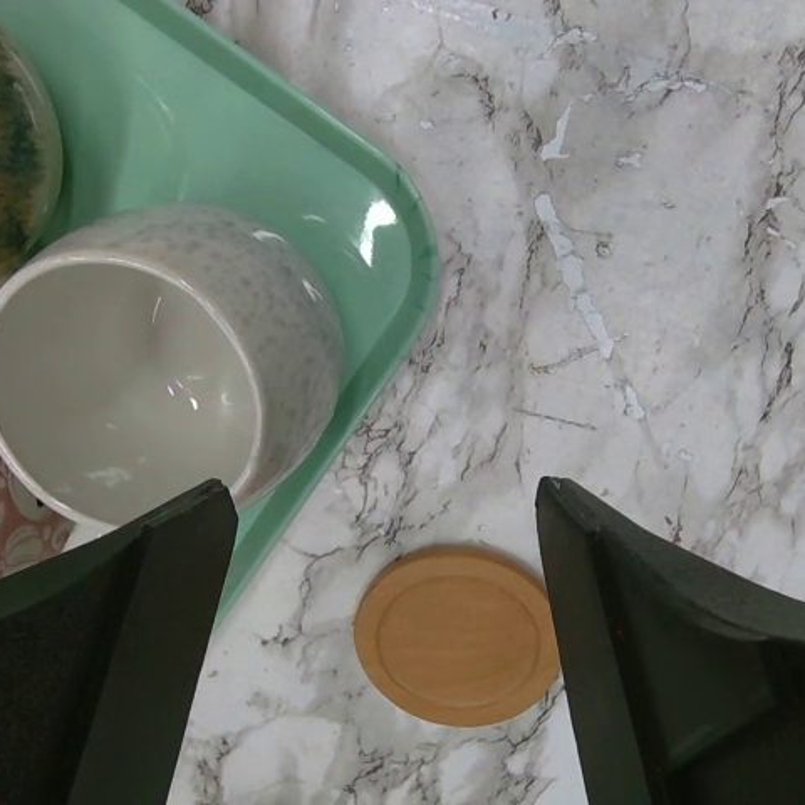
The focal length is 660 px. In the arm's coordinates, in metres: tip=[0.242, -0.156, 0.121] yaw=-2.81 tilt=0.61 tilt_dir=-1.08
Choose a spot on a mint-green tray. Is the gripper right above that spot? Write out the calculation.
Mint-green tray: at (171, 116)
Going straight down, the gripper lands at: (426, 383)
Offset right in the image ~ -0.088 m
Offset up in the image ~ 0.096 m
Image right, in the arm's axes = (cos(yaw), sin(yaw)) = (cos(-2.81), sin(-2.81)) = (-0.946, -0.326)
Image up, in the arm's axes = (-sin(yaw), cos(yaw)) = (0.326, -0.946)
Move = offset right * image right + offset up * image up = -0.088 * (-0.946, -0.326) + 0.096 * (0.326, -0.946) = (0.115, -0.062) m
Target = tip + move = (0.242, -0.156) + (0.115, -0.062) = (0.357, -0.218) m
Length of the move = sqrt(0.115**2 + (-0.062)**2) = 0.131 m
Lined up (within 0.02 m)? 0.131 >= 0.02, so no
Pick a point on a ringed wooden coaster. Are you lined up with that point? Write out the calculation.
Ringed wooden coaster: at (451, 629)
Going straight down, the gripper lands at: (426, 383)
Offset right in the image ~ 0.011 m
Offset up in the image ~ -0.106 m
Image right, in the arm's axes = (cos(yaw), sin(yaw)) = (cos(-2.81), sin(-2.81)) = (-0.946, -0.326)
Image up, in the arm's axes = (-sin(yaw), cos(yaw)) = (0.326, -0.946)
Move = offset right * image right + offset up * image up = 0.011 * (-0.946, -0.326) + (-0.106) * (0.326, -0.946) = (-0.045, 0.097) m
Target = tip + move = (0.242, -0.156) + (-0.045, 0.097) = (0.197, -0.059) m
Length of the move = sqrt((-0.045)**2 + 0.097**2) = 0.107 m
Lined up (within 0.02 m)? 0.107 >= 0.02, so no
